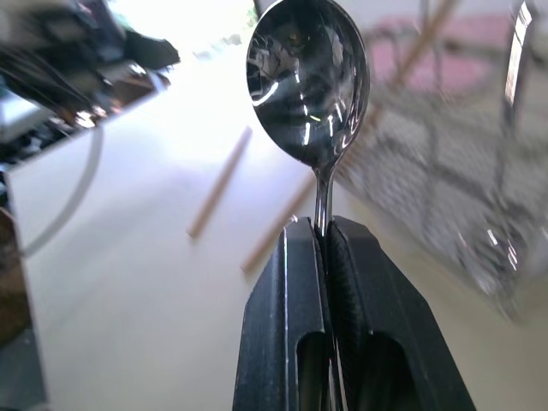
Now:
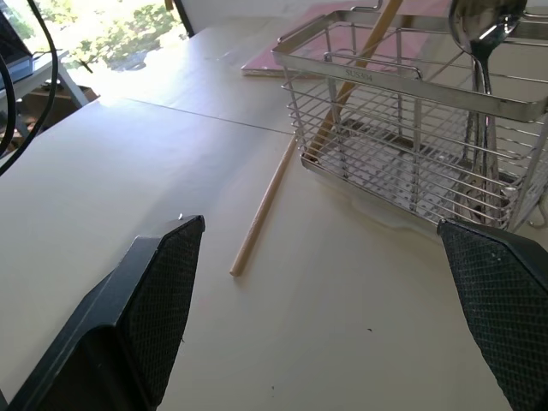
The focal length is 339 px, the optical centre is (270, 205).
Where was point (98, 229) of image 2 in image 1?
[140, 207]
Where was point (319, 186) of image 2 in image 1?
[344, 200]
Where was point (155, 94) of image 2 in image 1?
[217, 90]
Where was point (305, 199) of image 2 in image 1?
hidden
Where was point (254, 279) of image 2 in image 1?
hidden
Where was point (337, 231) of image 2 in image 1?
hidden
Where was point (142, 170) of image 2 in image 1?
[188, 160]
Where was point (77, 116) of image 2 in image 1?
[147, 102]
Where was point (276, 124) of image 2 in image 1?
hidden
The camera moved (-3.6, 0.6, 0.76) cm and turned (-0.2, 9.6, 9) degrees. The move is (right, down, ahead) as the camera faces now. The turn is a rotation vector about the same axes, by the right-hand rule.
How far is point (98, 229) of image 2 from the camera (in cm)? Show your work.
Match in image 1: (140, 207)
Lens distortion: small
Corrected for the turn = (140, 207) rotated by (0.2, -9.6, -9) degrees = (72, 233)
Disparity in x = 72 - 98 = -26 px
Pixels from centre = 72 - 270 = -198 px
Depth = (focal length × move right - pixels from centre × move ahead) / disparity = (339 × (-3.6) - (-198) × 0.76) / (-26) = (-1220.4 - (-150.48)) / (-26) = -1069.92 / (-26) = 41.2 cm
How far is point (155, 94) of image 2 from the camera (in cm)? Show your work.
Match in image 1: (217, 90)
Lens distortion: small
Corrected for the turn = (217, 90) rotated by (0.2, -9.6, -9) degrees = (138, 98)
Disparity in x = 138 - 155 = -17 px
Pixels from centre = 138 - 270 = -132 px
Depth = (focal length × move right - pixels from centre × move ahead) / disparity = (339 × (-3.6) - (-132) × 0.76) / (-17) = (-1220.4 - (-100.32)) / (-17) = -1120.08 / (-17) = 65.9 cm
